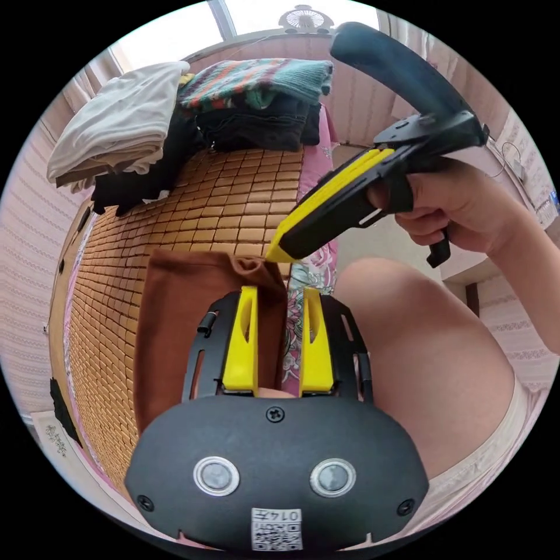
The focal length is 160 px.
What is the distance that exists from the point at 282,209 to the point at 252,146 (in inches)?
8.52

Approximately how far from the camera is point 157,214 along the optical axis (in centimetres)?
31.3

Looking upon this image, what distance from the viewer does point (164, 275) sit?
9.99 inches

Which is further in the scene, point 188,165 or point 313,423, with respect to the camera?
point 188,165

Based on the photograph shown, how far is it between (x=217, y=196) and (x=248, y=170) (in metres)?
0.090

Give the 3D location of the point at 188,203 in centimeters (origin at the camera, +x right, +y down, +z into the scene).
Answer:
(-20.7, -18.2, 30.0)

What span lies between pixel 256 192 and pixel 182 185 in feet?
0.735

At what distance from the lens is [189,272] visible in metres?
0.250

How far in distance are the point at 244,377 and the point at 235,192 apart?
1.058 ft

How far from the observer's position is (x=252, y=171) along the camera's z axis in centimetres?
29.4

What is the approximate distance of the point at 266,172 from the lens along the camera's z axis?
0.287 metres

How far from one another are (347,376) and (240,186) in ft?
1.134

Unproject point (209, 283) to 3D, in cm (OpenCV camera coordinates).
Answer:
(-11.4, -0.3, 24.2)

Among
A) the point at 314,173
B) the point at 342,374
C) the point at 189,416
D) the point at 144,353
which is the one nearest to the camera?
the point at 189,416

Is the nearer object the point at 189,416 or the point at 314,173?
the point at 189,416

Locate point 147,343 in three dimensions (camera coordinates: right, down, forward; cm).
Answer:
(-23.6, 10.2, 21.9)

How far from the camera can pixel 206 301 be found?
237 millimetres

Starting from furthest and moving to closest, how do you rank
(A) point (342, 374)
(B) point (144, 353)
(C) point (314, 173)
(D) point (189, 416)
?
1. (C) point (314, 173)
2. (B) point (144, 353)
3. (A) point (342, 374)
4. (D) point (189, 416)

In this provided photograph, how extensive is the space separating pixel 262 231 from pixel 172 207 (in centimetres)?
25.0

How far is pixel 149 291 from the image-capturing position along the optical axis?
9.58 inches

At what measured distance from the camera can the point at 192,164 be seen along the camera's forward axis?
340mm

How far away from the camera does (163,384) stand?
196 mm

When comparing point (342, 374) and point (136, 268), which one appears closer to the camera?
point (342, 374)
